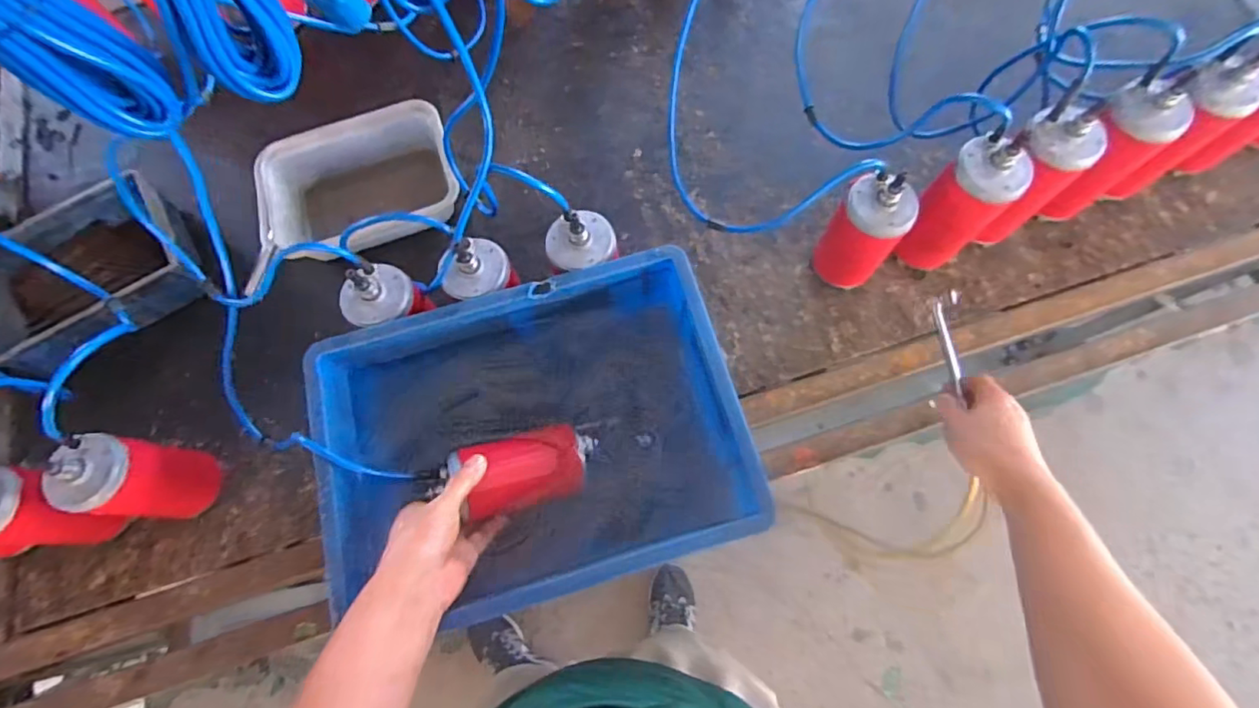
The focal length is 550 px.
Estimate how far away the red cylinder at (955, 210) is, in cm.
62.4
